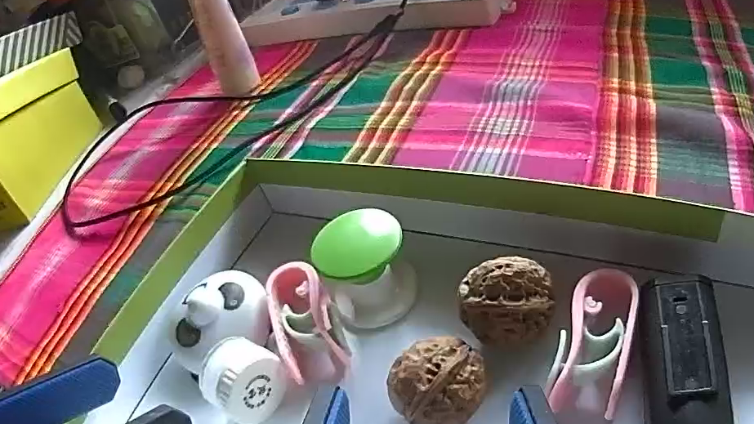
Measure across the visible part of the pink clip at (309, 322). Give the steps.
Actual span ≈ 2.2 cm
Edges: (273, 336), (331, 315)
Span in pixels = √((331 - 273)² + (336 - 315)²) = 62 px
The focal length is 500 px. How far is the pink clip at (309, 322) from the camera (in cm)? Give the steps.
Depth = focal length × actual span / span in pixels = 500 × 2.2 / 62 = 17.7 cm
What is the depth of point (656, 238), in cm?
16.2
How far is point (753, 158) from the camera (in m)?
0.20
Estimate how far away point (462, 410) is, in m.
0.14
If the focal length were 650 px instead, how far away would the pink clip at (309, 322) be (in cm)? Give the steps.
Depth = focal length × actual span / span in pixels = 650 × 2.2 / 62 = 23.1 cm
